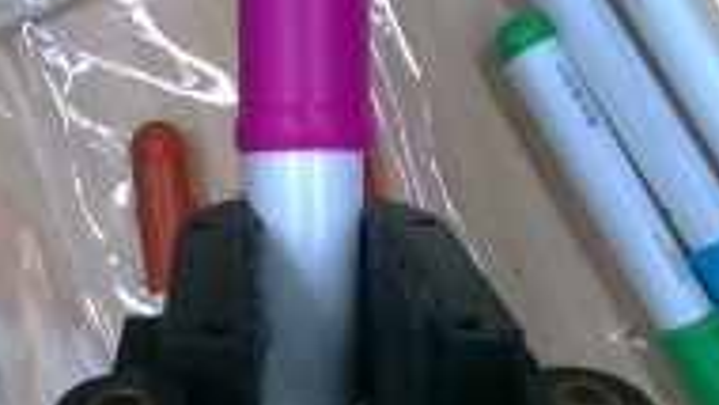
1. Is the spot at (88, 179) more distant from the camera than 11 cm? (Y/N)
Y
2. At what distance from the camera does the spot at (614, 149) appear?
Approximately 22.1 cm
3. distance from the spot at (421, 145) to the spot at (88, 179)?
Approximately 9.6 cm
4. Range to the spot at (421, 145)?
Approximately 23.4 cm
